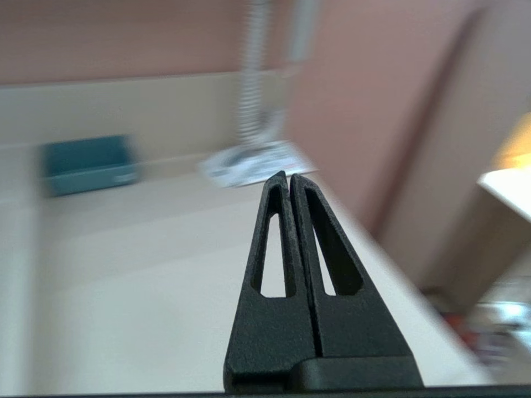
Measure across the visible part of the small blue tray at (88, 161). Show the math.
Real span: about 7.3 cm
Edges: (85, 139), (93, 190)
Span in the image = sqrt((93 - 85)^2 + (190 - 139)^2) = 52 px
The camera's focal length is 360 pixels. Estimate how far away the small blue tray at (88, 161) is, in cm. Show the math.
Depth = focal length * real span / span in the image = 360 * 7.3 / 52 = 50.5 cm
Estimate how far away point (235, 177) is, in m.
0.55
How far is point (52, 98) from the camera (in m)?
0.45
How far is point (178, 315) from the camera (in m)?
0.37
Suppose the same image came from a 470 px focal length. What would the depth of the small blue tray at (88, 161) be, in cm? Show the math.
Depth = focal length * real span / span in the image = 470 * 7.3 / 52 = 66.0 cm
